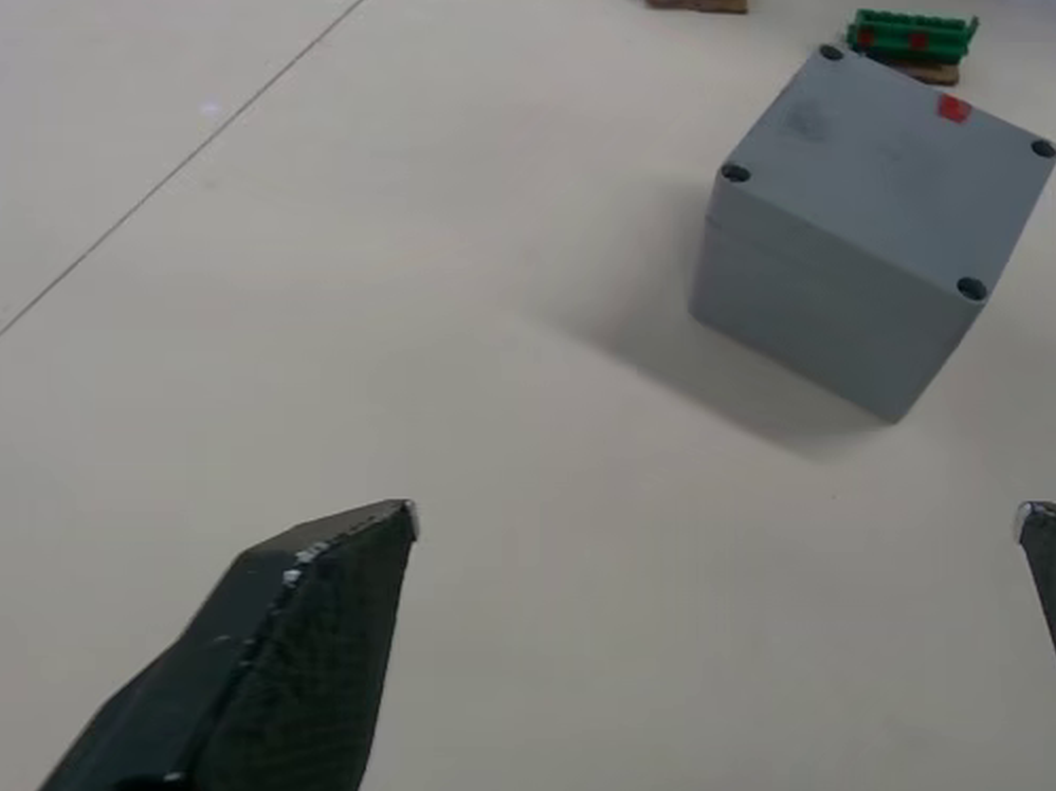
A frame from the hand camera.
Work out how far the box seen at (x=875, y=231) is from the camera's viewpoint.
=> Around 22.1 centimeters.
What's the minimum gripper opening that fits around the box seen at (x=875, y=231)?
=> Around 7.8 centimeters.
